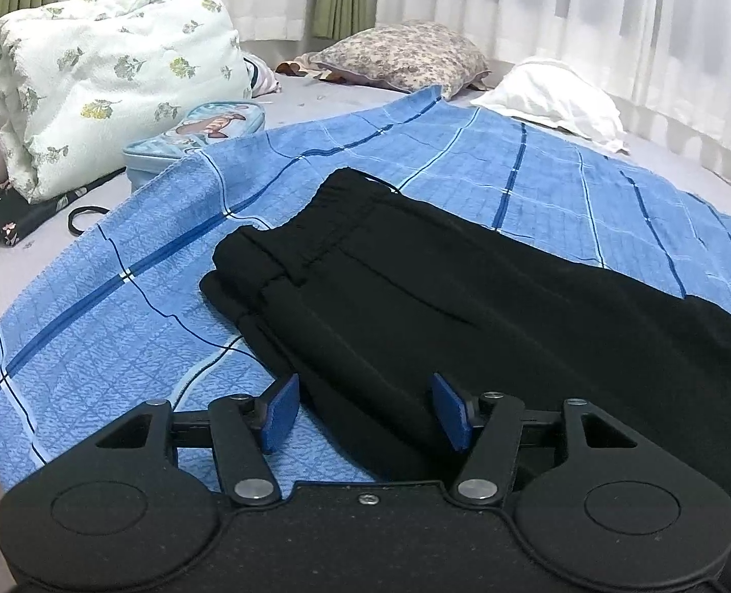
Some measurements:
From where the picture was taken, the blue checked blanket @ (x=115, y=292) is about 210 mm away.
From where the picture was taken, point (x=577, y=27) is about 1078 mm away.
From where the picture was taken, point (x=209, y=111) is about 409 mm away.
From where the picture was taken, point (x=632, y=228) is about 376 mm away.
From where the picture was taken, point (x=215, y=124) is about 361 mm away.
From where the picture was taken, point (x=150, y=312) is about 204 mm away.
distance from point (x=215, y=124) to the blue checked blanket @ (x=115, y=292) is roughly 237 mm
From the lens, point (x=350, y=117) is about 539 mm away.
